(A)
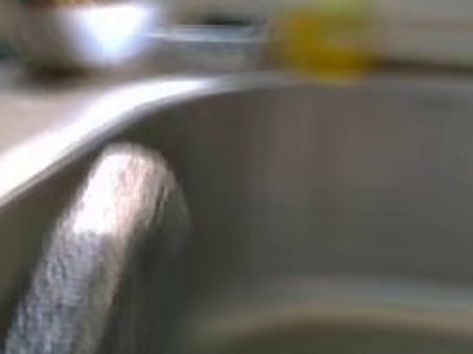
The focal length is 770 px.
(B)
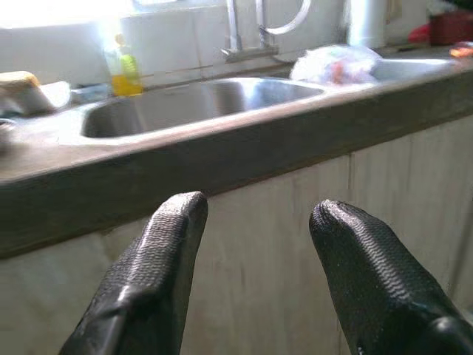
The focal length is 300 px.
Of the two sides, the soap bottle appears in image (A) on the right.
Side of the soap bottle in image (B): left.
